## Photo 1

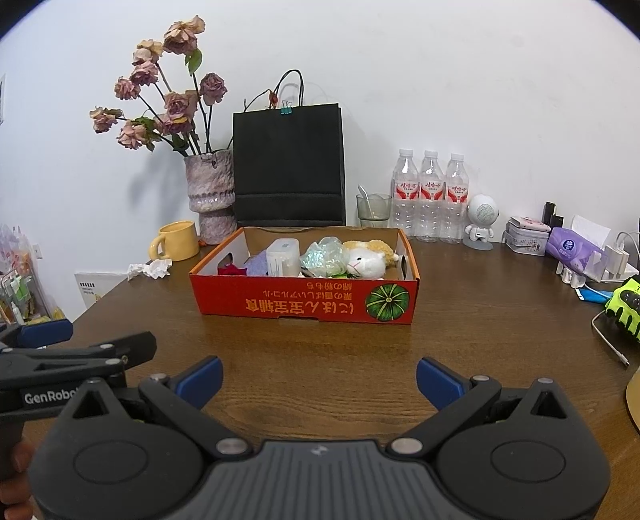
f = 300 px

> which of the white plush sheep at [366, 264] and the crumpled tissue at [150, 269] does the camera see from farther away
crumpled tissue
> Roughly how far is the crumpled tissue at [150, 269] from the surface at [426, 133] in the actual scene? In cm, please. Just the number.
73.2
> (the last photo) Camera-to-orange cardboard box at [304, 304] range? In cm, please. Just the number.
41.5
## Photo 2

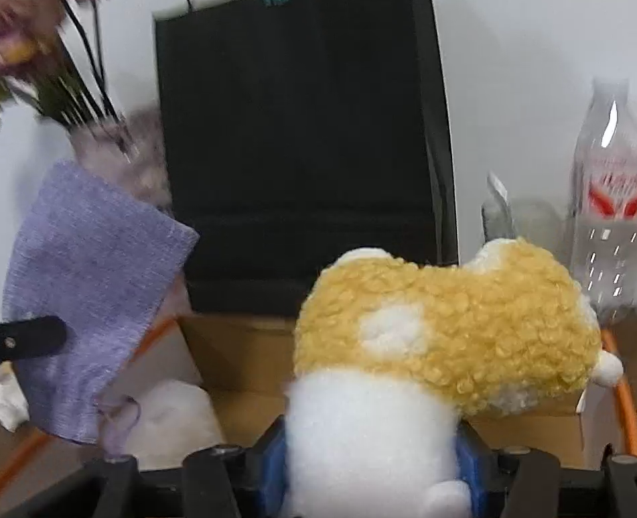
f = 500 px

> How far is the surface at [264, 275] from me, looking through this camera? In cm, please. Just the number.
46.6
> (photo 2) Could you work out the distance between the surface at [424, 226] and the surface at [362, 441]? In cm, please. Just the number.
29.1
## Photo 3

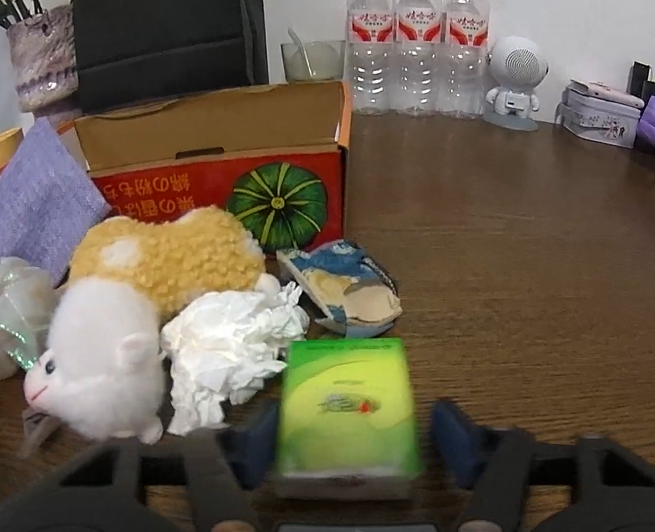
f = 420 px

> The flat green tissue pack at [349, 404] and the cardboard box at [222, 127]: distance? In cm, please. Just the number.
38.7
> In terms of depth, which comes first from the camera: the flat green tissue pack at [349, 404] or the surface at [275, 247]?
flat green tissue pack at [349, 404]
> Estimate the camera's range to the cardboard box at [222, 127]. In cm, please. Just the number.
44.1
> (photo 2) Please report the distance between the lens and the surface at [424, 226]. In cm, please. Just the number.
38.1
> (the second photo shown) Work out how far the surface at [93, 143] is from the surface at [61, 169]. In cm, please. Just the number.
25.7
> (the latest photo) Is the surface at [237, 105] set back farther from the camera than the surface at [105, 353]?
Yes
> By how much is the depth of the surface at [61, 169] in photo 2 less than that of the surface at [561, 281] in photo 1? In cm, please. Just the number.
26.2
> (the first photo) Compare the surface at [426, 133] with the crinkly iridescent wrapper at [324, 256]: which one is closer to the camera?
crinkly iridescent wrapper at [324, 256]
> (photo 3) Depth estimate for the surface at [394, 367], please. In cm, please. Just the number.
14.5
